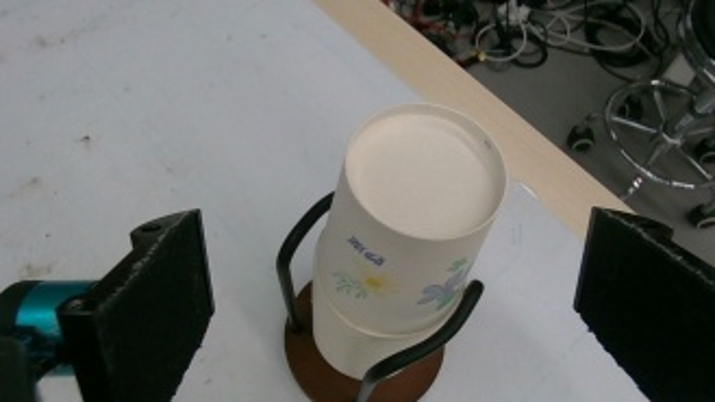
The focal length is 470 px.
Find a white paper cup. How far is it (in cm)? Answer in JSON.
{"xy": [422, 183], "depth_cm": 15.5}
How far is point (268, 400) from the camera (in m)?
0.303
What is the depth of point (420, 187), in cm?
15.4
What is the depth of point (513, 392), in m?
0.315
